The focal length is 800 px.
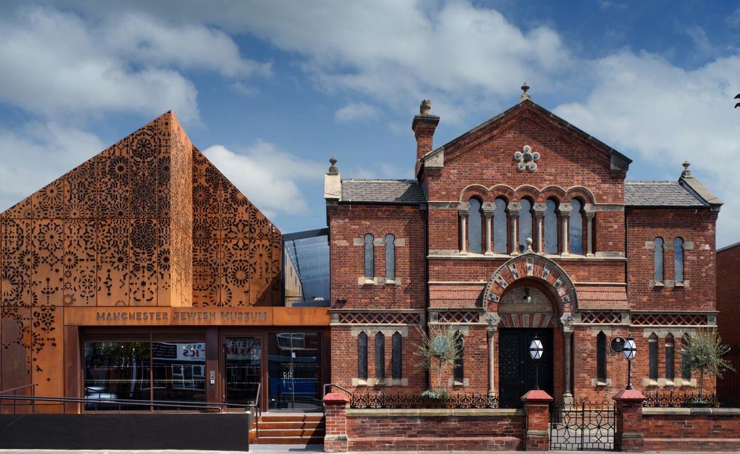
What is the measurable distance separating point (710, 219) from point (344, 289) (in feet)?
39.7

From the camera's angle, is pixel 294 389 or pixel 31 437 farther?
pixel 294 389

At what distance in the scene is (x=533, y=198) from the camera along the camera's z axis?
25.3 metres

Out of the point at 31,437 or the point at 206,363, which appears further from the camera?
the point at 206,363

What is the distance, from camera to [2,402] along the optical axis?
24.1 m

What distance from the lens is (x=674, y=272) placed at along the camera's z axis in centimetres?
2564

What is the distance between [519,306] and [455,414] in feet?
20.4

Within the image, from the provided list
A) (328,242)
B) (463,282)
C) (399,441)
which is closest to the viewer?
(399,441)

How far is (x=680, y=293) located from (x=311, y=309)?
11801 mm

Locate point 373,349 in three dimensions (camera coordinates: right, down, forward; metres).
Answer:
(0.11, 3.82, 24.82)

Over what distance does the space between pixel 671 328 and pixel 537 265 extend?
4.87 metres

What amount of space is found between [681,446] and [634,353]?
3.65 meters

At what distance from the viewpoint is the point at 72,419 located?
2024 centimetres

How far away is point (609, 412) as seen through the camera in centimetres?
2212

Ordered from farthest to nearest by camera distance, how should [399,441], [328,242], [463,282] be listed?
[328,242]
[463,282]
[399,441]

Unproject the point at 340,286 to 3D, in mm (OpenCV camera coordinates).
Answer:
(-934, 1867, 24880)

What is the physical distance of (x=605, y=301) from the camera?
81.3ft

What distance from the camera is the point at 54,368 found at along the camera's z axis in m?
24.5

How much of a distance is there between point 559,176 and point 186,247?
12.6m

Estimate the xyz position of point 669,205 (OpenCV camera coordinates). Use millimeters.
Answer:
(9612, -686, 25625)

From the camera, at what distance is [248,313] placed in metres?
24.9

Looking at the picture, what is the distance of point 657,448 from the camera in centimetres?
2012

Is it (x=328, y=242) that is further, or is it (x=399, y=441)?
(x=328, y=242)
